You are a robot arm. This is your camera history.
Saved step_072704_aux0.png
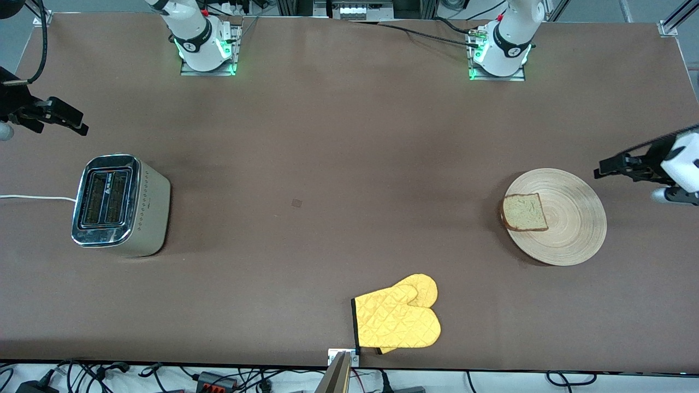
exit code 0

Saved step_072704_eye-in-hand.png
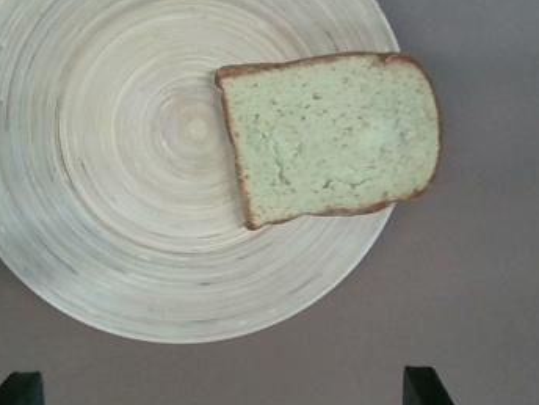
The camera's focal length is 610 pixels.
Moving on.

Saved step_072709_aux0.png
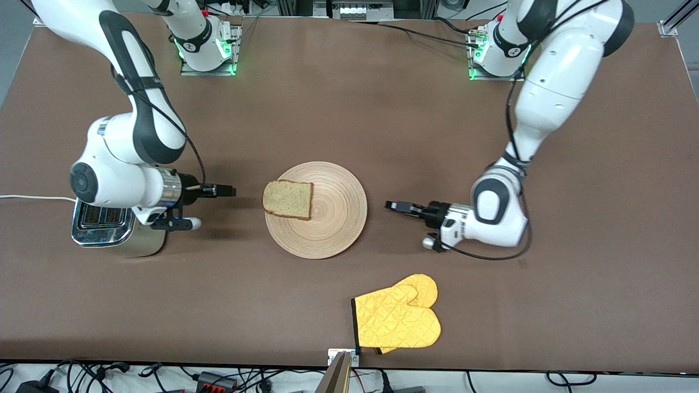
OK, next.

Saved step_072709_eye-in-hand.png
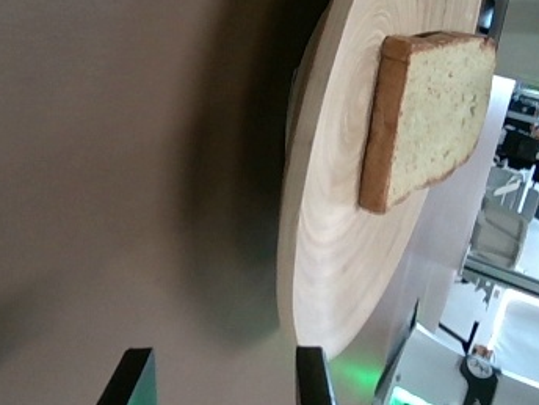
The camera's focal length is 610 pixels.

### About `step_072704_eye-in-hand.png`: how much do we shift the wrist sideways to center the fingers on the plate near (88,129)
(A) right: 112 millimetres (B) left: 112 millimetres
(B)

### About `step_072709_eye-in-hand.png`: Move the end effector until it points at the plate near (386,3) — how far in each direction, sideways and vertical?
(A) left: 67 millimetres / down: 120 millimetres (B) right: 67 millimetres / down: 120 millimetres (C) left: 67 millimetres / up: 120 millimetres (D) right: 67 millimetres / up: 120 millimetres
(D)

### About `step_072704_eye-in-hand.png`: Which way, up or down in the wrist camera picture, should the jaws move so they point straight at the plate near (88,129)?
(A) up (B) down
(A)

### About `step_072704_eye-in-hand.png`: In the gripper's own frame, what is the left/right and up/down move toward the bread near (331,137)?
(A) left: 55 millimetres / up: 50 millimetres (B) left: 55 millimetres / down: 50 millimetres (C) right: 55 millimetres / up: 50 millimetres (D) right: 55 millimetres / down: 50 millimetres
(C)

